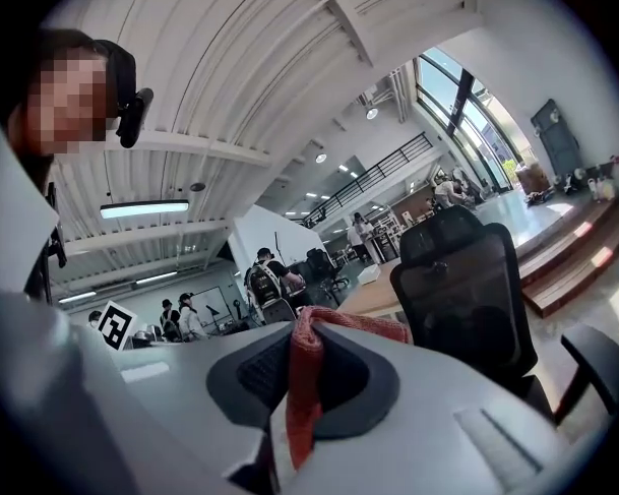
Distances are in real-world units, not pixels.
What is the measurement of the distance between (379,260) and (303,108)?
3776 mm

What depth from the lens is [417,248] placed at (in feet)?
1.88

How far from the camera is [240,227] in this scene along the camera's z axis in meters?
3.27

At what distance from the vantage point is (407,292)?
59.4cm

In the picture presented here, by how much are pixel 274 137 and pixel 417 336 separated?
2628mm

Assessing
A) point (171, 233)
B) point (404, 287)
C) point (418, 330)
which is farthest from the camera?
point (171, 233)

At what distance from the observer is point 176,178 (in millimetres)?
1716

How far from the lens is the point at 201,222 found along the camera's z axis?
2977mm

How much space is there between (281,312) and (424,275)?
149.0 centimetres

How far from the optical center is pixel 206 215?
2.94 meters

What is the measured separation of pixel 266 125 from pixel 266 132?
114 millimetres

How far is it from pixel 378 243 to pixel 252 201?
10.602 ft

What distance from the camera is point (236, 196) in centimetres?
285.6

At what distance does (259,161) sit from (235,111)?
795mm

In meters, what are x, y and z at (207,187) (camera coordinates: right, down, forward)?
(-1.724, -1.014, 2.249)

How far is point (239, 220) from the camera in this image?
3339 millimetres

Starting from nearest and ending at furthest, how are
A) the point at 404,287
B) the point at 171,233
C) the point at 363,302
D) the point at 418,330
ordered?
the point at 418,330 → the point at 404,287 → the point at 363,302 → the point at 171,233

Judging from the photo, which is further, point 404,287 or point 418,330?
point 404,287

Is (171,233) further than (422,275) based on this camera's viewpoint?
Yes

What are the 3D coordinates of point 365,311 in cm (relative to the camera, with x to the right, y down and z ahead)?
(31.2, 35.9, 79.7)

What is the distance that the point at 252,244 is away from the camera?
130.57 inches

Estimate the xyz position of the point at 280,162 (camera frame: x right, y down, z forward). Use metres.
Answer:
(-0.451, -1.299, 2.149)
